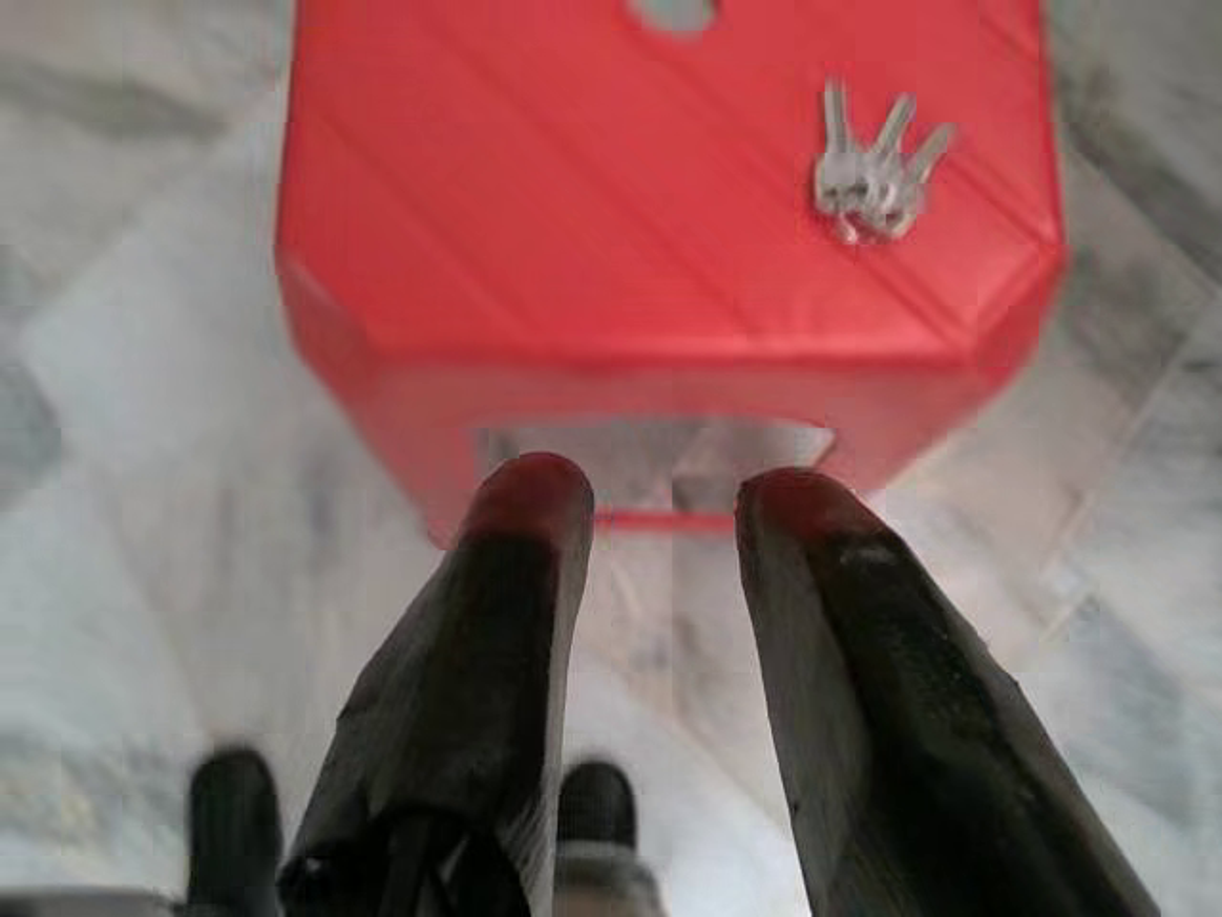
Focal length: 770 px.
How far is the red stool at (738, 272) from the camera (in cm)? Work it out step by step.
True size ≈ 26.1 cm
Edges: (277, 272), (1058, 272)
Apparent size = 1058 - 277 = 781 px
Depth = focal length · true size / apparent size = 770 · 26.1 / 781 = 25.7 cm
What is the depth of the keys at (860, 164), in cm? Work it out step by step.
True size ≈ 3.8 cm
Edges: (818, 156), (929, 178)
Apparent size = √((929 - 818)² + (178 - 156)²) = 113 px
Depth = focal length · true size / apparent size = 770 · 3.8 / 113 = 25.9 cm
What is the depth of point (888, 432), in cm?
31.7
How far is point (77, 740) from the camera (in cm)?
63.8
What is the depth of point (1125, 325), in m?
0.72
